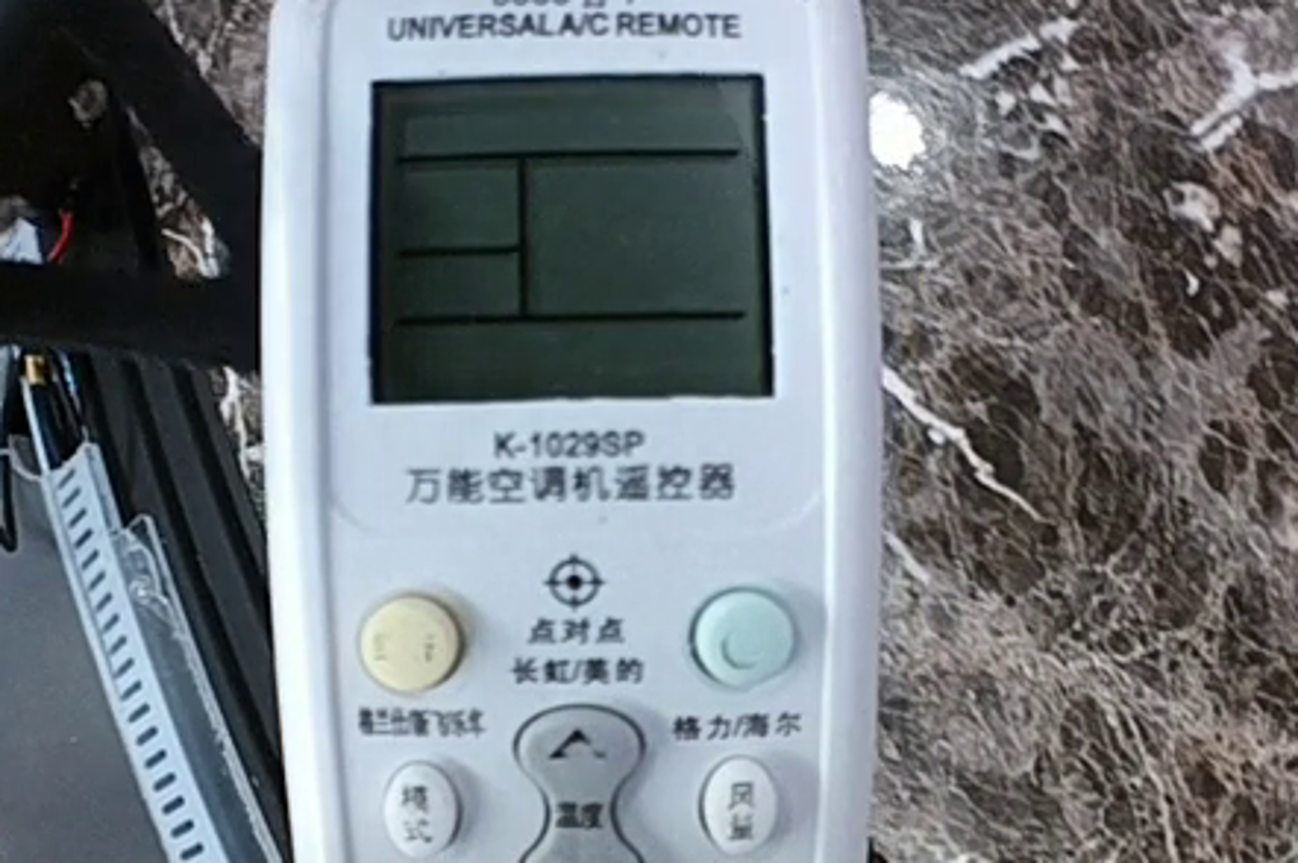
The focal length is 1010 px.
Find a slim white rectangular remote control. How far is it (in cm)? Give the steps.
Location: (571, 362)
Edges: (268, 503), (876, 503)
Span in the image = 876 - 268 = 608 px
Physical span ≈ 4.7 cm
Distance from the camera = focal length × physical span / span in the image = 1010 × 4.7 / 608 = 7.8 cm
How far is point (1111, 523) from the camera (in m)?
0.243
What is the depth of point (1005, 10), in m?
0.272
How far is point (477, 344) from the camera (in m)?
0.075
